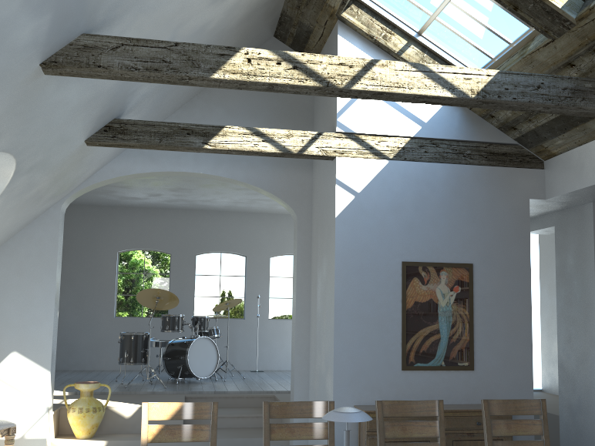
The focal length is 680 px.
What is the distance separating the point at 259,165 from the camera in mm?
7836

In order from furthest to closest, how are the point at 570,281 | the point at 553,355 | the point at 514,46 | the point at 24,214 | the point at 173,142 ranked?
the point at 553,355 > the point at 570,281 > the point at 24,214 > the point at 173,142 > the point at 514,46

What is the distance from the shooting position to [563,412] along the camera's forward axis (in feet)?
24.4

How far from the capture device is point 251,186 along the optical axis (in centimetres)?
789

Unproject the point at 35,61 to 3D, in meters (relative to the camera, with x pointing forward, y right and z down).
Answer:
(4.31, -1.62, -1.00)

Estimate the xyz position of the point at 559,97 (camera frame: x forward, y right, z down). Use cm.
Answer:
(495, 192, -92)

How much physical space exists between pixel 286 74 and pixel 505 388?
3.94 metres

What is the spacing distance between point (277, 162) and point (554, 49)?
3.46m

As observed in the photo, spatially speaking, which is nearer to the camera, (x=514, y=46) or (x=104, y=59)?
(x=104, y=59)

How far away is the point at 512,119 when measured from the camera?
21.8 ft

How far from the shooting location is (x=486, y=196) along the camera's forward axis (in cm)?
687

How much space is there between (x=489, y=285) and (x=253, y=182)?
2.84 m

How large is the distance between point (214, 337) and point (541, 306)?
5130 mm

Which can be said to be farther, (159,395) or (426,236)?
(159,395)

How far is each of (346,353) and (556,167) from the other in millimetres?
2814

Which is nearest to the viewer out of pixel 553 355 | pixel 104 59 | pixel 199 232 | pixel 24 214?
pixel 104 59

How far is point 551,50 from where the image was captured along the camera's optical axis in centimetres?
538

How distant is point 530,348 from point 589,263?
1.15 metres

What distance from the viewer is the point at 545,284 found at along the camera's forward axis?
996cm

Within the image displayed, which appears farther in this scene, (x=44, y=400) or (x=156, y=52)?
(x=44, y=400)

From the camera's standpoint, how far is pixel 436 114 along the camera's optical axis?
6893 millimetres

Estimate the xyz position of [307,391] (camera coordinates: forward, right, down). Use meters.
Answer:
(7.60, 0.12, 1.88)

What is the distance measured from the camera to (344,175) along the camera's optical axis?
6.66 meters
